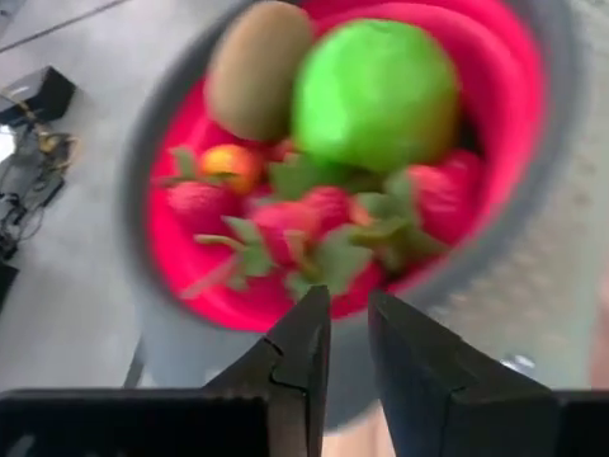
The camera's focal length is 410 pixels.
1. Am I, at my fingertips, closer than 14 centimeters to the green apple near (x=374, y=94)? Return a boolean.
true
